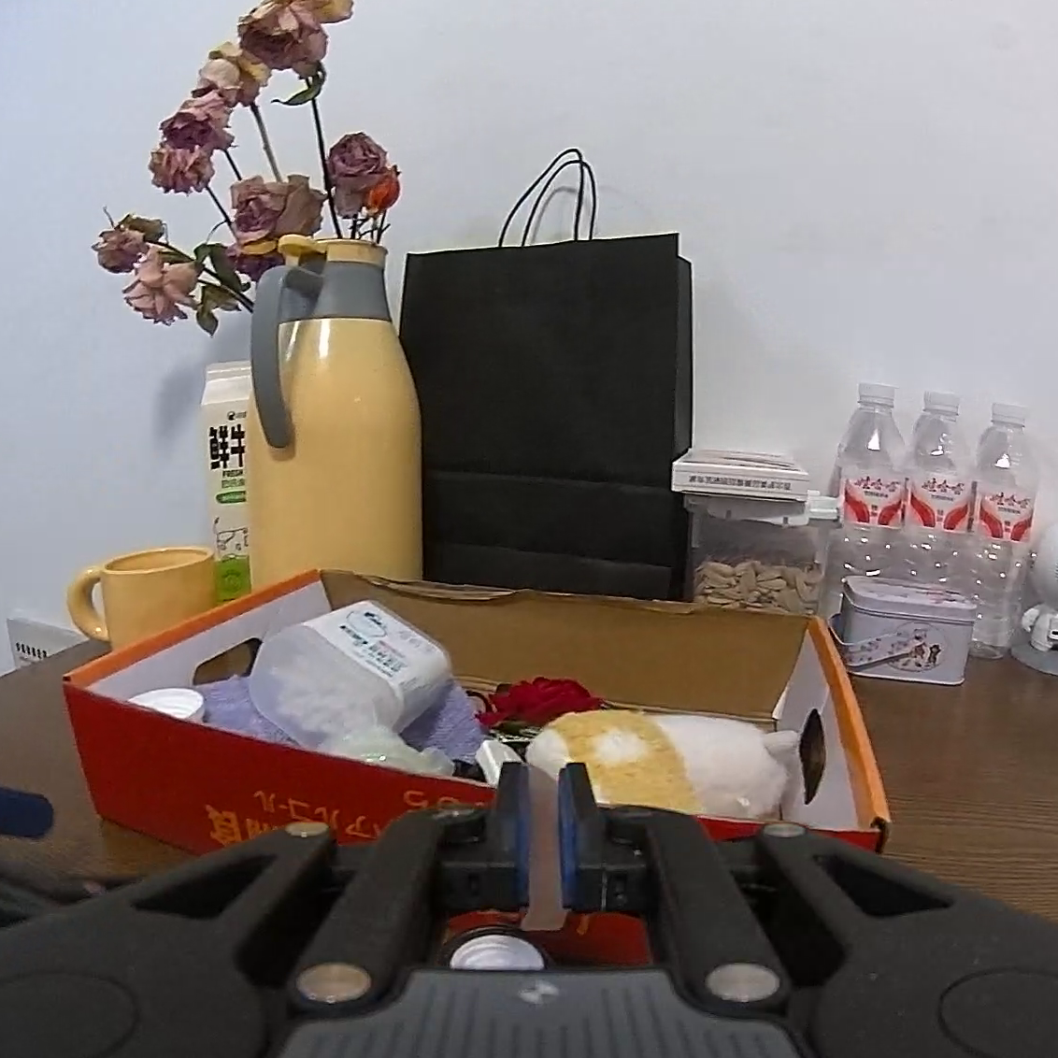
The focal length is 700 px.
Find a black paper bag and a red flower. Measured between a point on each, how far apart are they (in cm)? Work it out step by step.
Black paper bag: pixel (548, 355), depth: about 53.7 cm
Red flower: pixel (558, 693), depth: about 31.5 cm
Gap across the image: about 24.6 cm
Depth gap = 53.7 - 31.5 = 22.2 cm
Total distance = sqrt(gap across the image^2 + depth gap^2) = sqrt(24.6^2 + 22.2^2) = 33.1 cm
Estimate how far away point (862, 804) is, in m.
0.20
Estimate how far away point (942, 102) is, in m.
0.44
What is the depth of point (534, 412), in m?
0.55
